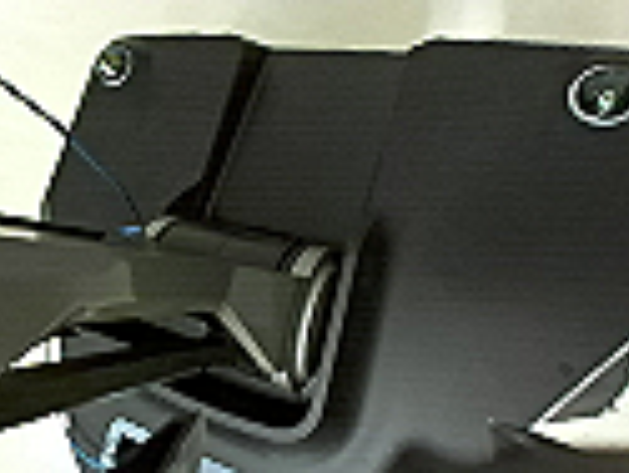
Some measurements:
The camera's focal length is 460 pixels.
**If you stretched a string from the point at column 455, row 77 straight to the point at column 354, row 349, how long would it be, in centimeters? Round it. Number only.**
27

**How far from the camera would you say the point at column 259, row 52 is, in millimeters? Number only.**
549

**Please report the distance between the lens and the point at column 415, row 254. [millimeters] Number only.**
404

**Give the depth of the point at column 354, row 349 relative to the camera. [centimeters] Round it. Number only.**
39

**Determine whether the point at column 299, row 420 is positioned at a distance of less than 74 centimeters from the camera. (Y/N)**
Y

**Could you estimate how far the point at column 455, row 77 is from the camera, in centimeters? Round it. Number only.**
43

